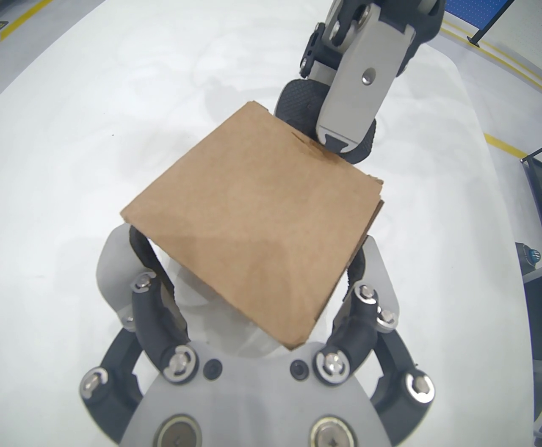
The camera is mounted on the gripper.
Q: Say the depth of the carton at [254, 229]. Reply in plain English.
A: That's 8.6 centimetres.
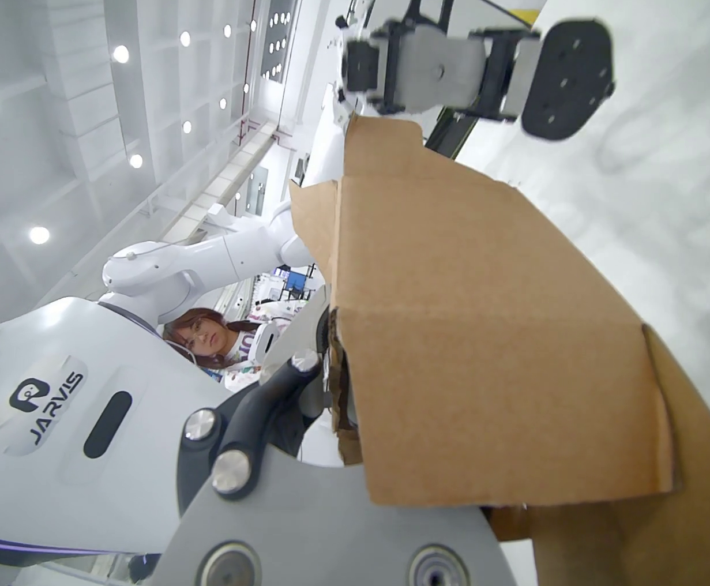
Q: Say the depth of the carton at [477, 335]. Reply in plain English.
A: That's 6.2 centimetres.
